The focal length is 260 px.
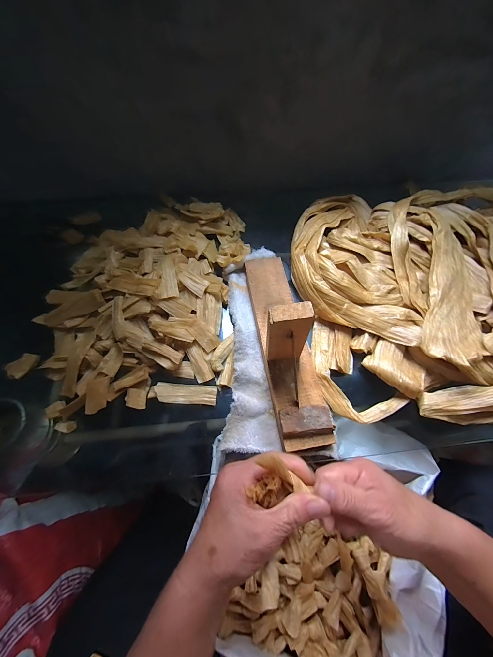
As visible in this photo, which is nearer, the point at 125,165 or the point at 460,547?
the point at 460,547

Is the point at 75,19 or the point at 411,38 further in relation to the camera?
the point at 411,38

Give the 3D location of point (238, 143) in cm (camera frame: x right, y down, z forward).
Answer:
(-1.4, -31.7, 44.9)

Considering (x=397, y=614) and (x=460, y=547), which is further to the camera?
(x=397, y=614)

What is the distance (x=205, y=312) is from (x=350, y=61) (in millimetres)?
417

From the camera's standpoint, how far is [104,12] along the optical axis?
0.328m

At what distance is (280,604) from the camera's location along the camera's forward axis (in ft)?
1.047

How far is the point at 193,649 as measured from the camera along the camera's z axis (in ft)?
0.627

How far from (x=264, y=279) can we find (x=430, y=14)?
41.2cm

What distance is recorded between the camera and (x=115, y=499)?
1.756ft

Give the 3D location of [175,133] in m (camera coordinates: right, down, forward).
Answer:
(-0.118, -0.327, 0.439)

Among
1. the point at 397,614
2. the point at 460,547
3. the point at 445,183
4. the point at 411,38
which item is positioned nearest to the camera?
the point at 460,547

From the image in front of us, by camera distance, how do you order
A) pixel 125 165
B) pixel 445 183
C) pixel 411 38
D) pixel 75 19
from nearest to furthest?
pixel 75 19, pixel 411 38, pixel 125 165, pixel 445 183

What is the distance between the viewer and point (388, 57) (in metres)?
0.378

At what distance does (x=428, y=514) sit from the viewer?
22.2 cm

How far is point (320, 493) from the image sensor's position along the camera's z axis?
0.214 metres

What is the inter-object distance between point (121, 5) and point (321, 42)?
26.0 centimetres

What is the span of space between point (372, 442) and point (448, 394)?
0.414 ft

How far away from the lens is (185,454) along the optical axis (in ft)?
2.311

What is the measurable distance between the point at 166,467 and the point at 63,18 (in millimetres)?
811

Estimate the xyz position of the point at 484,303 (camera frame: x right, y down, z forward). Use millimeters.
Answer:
(322, -33, 353)

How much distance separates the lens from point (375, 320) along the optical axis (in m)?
0.358

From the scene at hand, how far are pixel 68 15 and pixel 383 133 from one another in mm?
489
